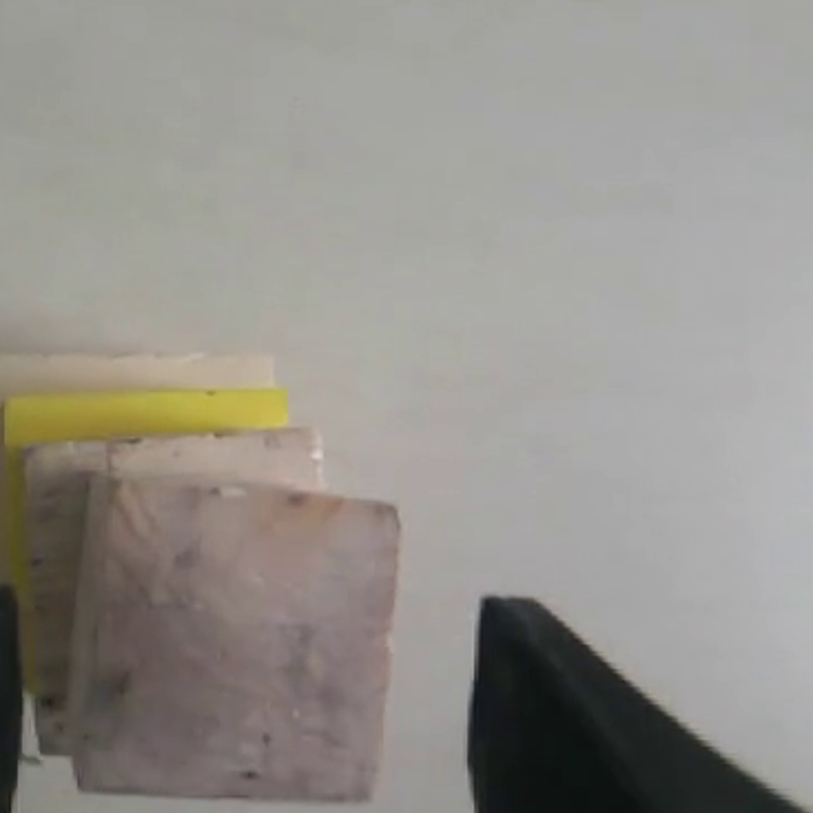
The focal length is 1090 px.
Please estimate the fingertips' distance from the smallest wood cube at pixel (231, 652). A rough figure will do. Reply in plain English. Straight-line range from the fingertips to the smallest wood cube at pixel (231, 652): 2 centimetres.
